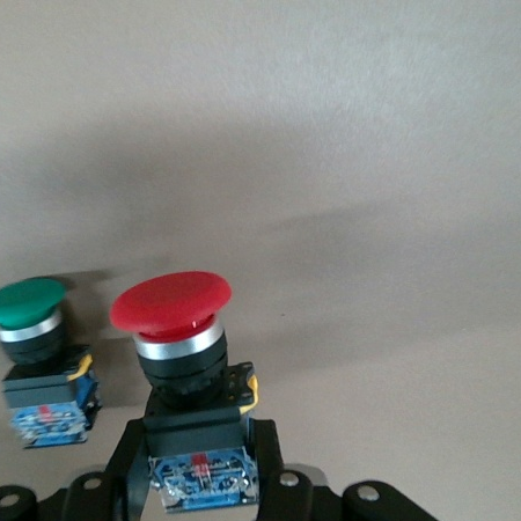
Is the red button near column 170, row 307's width bigger than 3 inches?
Answer: no
how far is the red button near column 170, row 307 from the green-capped button near column 23, row 303 in real life
(in inches) Digits only.
Answer: 3.8
